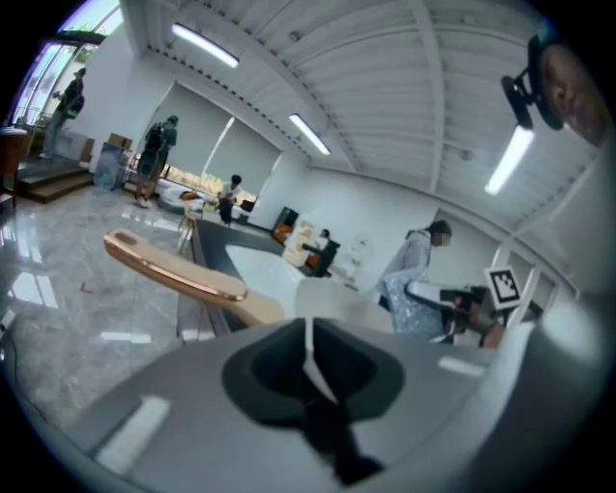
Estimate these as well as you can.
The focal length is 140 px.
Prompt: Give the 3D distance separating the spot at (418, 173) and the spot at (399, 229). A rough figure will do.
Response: Approximately 1.2 meters.

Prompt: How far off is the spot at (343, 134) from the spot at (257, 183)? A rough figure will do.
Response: The distance is about 2.5 meters.

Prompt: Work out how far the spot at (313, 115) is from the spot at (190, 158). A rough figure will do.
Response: Close to 2.8 meters.

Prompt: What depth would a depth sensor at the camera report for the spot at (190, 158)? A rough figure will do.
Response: 2.4 meters or so.

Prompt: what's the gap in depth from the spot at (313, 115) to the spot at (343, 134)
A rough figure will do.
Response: About 0.4 meters.

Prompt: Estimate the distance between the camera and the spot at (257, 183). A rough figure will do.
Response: Its depth is about 3.8 meters.

